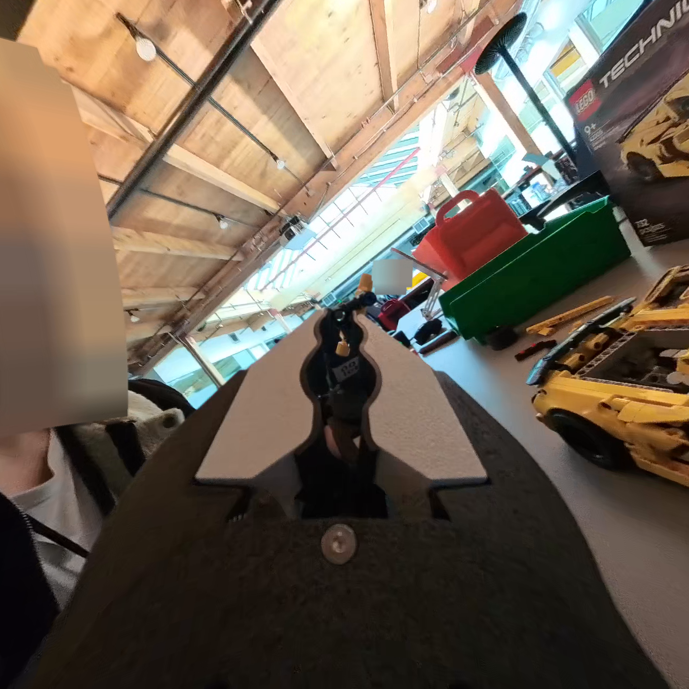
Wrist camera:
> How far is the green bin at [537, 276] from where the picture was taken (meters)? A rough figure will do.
About 0.49 m from the camera.
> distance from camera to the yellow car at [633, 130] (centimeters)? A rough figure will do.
37 cm or so.
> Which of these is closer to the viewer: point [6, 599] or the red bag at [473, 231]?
The nearer one is point [6, 599].
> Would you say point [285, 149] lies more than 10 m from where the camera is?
no
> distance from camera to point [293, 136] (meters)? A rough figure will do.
Its depth is about 4.04 m.
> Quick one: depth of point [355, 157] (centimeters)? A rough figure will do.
Maybe 491 cm.
